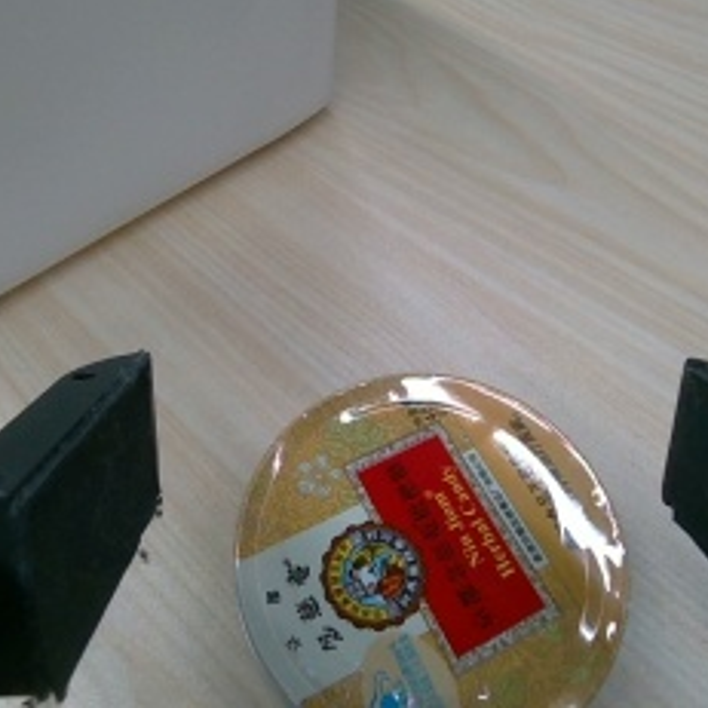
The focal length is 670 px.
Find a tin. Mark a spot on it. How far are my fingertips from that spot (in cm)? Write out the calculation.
Where the fingertips would meet: pixel (397, 391), depth ≈ 11.2 cm
Tin: pixel (433, 562), depth ≈ 11.5 cm
Forward = object depth − fingertip depth = 11.5 − 11.2 = 0.3 cm
Right of the fingertips ≈ 0.7 cm
Down from the fingertips ≈ 3.0 cm
Distance = √(forward² + right² + down²) = √(0.3² + 0.7² + 3.0²) = 3.1 cm
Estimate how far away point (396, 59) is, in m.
0.235
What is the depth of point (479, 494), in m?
0.122
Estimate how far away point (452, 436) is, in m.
0.128
